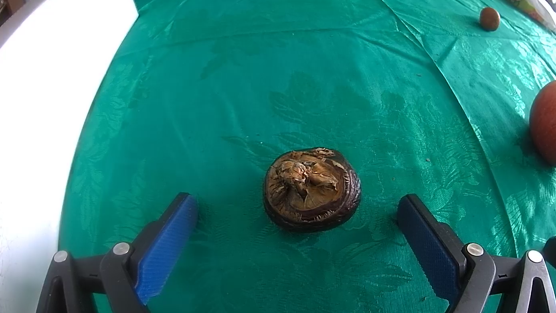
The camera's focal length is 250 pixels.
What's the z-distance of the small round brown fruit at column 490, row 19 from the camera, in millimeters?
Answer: 211 mm.
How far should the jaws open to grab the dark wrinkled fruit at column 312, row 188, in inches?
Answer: 1.6 in.
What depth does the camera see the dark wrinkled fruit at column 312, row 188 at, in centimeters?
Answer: 9.2 cm.
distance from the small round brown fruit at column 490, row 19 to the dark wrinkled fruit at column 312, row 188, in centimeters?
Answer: 30.4 cm.
